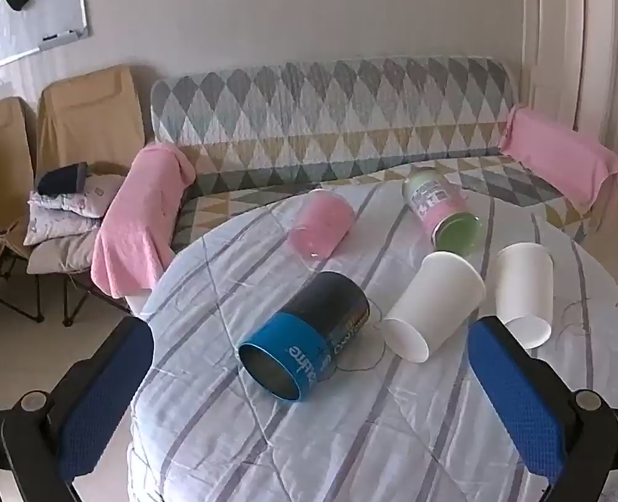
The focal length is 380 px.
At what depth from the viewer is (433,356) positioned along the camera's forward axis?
0.326m

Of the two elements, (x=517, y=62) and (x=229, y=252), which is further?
(x=517, y=62)

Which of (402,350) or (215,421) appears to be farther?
(402,350)

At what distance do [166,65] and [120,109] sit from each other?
0.259m

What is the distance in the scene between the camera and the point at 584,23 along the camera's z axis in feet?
5.755

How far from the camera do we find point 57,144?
1308 millimetres

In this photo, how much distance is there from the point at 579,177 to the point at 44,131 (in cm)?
214.2

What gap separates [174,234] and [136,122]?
53.7cm

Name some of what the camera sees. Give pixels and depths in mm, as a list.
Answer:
- blue cup (308, 338): 289 mm
- striped quilt (329, 471): 245 mm
- pink-and-green cup (441, 208): 424 mm
- pink cup (321, 225): 443 mm

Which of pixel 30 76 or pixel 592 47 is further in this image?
pixel 592 47

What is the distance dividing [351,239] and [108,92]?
1.306 metres

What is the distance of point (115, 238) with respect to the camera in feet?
2.792

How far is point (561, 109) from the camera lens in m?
2.242

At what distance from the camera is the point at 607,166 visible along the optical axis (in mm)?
1040

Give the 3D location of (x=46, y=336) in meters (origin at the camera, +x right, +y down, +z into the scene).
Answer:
(-1.067, 0.381, 1.266)

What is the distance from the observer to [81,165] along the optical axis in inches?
49.48

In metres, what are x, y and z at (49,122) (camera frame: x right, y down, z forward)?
(-1.098, -0.507, 1.265)

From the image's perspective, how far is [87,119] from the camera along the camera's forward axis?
1288 millimetres
